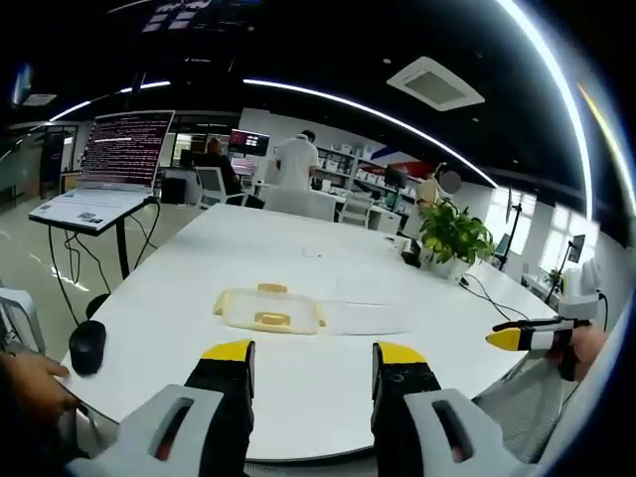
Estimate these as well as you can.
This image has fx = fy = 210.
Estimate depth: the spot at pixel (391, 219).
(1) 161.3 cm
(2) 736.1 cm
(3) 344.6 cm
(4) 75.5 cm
3
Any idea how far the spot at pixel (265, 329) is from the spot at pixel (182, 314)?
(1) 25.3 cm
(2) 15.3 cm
2
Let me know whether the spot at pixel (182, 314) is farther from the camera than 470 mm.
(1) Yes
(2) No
2
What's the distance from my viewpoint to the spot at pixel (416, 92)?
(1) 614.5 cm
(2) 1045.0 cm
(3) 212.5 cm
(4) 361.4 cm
3
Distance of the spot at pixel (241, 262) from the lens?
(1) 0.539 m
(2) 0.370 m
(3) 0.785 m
1
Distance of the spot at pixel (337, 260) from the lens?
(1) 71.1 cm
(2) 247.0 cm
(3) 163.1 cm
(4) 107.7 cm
1
